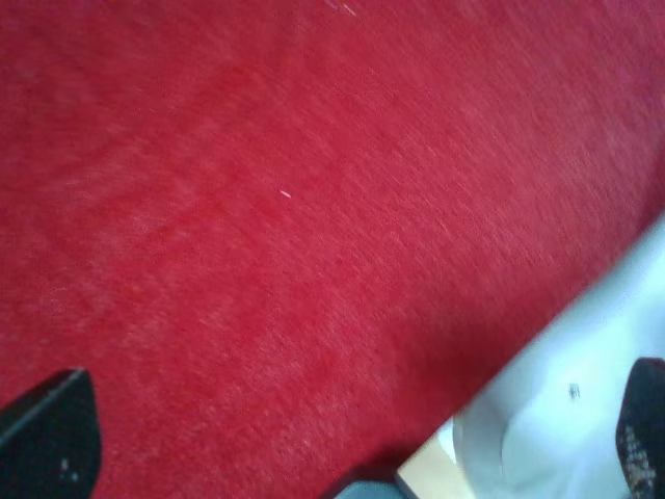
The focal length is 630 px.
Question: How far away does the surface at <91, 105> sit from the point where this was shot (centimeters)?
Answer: Close to 29.7 centimeters.

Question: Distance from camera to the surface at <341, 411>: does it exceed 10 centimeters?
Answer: yes

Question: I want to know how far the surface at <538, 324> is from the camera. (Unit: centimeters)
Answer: Close to 29.6 centimeters.

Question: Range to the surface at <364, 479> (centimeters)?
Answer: 25.2 centimeters, roughly.

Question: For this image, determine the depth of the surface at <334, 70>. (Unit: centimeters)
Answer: That's 29.9 centimeters.

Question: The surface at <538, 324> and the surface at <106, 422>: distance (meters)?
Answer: 0.204 meters

